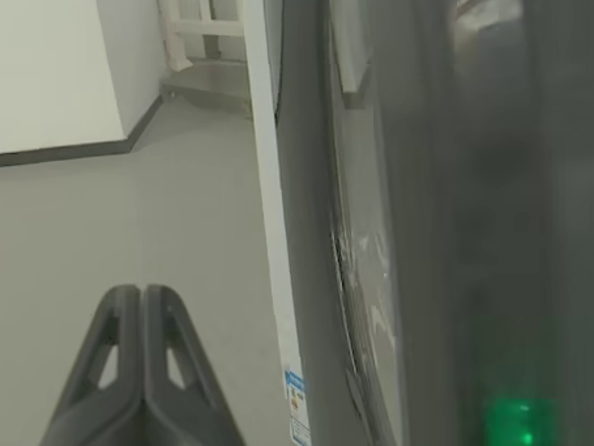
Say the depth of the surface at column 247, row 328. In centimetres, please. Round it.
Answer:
Maybe 101 centimetres.
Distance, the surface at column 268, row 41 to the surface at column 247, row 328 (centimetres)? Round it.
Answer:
About 61 centimetres.
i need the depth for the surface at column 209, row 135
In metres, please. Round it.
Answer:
Maybe 1.82 metres.
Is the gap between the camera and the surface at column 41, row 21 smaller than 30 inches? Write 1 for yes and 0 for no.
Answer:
0
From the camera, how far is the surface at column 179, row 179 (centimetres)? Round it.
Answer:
Around 157 centimetres.
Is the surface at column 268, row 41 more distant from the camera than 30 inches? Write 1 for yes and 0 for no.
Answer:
0
